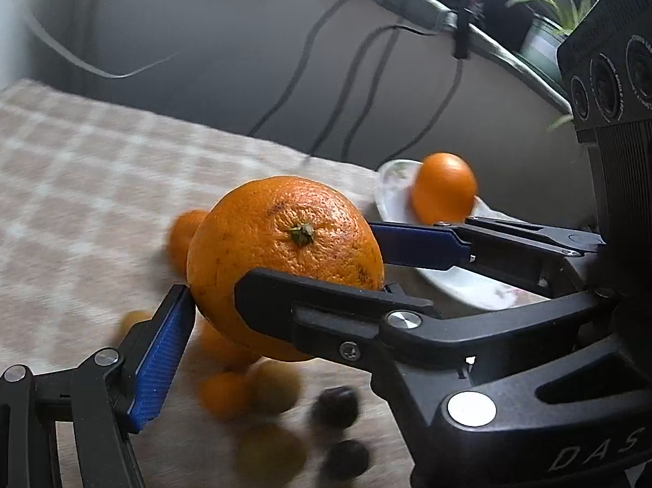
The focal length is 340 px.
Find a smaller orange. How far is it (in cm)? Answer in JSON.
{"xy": [181, 234], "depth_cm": 18.1}
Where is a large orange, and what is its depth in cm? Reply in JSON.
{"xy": [444, 190], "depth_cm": 27.2}
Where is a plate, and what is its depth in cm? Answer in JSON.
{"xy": [478, 291], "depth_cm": 25.8}
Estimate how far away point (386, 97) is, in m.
0.439
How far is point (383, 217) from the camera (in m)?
0.250
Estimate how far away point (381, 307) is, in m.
0.067
